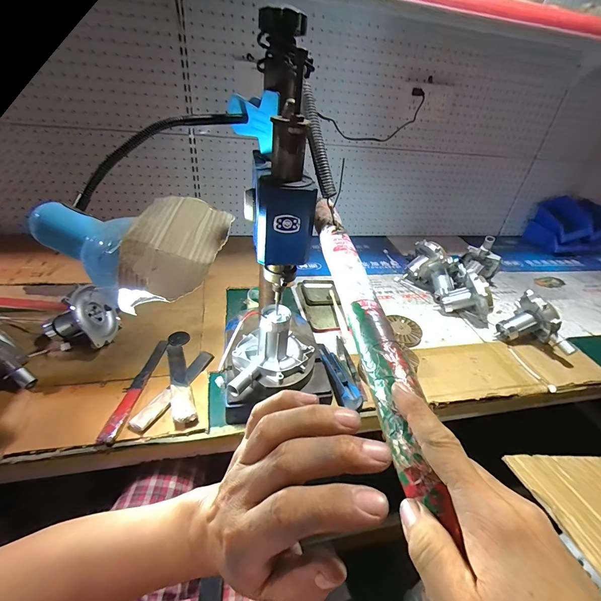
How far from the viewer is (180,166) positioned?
106.3cm

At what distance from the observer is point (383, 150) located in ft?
3.39

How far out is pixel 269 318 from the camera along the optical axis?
1.675ft

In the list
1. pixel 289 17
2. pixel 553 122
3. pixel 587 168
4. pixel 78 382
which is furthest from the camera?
pixel 587 168

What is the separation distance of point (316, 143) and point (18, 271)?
33.95 inches

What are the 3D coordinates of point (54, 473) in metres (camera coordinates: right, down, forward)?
(-0.364, 0.257, 0.462)

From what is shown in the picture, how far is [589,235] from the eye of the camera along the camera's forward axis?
45.90 inches

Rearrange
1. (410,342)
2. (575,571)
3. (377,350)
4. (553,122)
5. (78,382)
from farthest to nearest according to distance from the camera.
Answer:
(553,122) → (410,342) → (78,382) → (377,350) → (575,571)

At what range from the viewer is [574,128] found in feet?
3.55

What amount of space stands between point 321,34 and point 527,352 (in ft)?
3.09

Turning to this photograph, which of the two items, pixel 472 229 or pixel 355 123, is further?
pixel 472 229

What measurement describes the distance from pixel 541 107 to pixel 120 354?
4.740ft

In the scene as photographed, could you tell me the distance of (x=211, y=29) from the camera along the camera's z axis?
0.77m

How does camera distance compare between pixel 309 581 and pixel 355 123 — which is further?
pixel 355 123

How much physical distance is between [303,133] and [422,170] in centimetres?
92.2

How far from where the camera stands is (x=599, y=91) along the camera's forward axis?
1.01 metres

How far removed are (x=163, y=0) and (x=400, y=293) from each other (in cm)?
92.4

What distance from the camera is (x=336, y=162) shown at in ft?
3.36

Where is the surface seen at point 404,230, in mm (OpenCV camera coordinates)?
(408, -274, 1218)

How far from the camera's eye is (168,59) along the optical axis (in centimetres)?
80.9

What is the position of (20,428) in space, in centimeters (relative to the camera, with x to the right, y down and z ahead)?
(-44.5, 20.4, 49.6)

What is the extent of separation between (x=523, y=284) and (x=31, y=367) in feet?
4.21

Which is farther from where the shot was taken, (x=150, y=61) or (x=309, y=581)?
(x=150, y=61)
